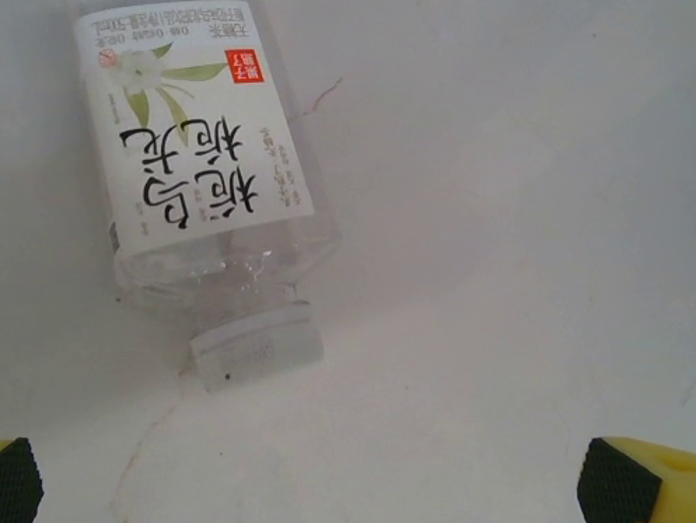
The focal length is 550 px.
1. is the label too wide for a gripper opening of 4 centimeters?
Yes
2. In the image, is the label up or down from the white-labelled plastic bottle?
Up
